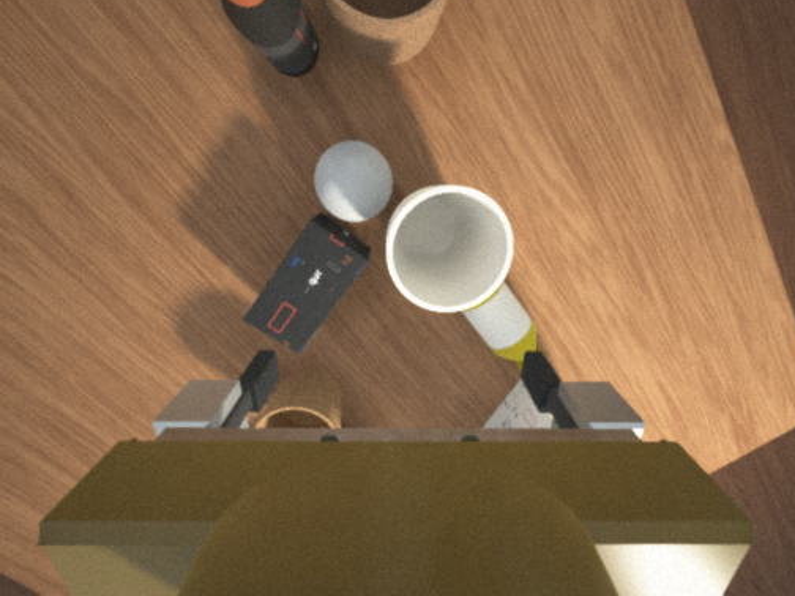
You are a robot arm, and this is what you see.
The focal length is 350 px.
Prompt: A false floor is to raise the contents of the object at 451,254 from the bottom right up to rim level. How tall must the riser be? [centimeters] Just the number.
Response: 11.5

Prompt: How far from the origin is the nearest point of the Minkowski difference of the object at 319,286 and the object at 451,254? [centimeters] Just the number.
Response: 1.9

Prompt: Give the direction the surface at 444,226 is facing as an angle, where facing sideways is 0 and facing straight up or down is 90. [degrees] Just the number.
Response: 90

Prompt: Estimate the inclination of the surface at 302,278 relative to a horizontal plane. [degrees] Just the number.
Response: 0

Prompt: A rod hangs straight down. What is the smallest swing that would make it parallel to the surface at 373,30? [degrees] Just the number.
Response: 0

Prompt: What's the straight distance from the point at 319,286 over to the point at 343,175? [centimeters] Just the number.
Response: 9.6

